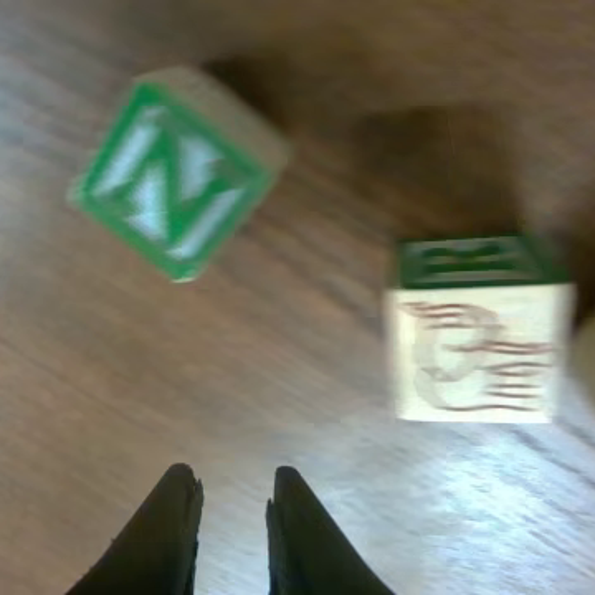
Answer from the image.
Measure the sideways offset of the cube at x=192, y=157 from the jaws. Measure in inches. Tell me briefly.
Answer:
Roughly 0.3 inches left for the cube at x=192, y=157.
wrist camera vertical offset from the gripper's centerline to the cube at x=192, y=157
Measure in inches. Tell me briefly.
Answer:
Shift 2.1 inches up to line up.
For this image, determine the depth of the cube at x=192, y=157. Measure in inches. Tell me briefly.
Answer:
About 4.0 inches.
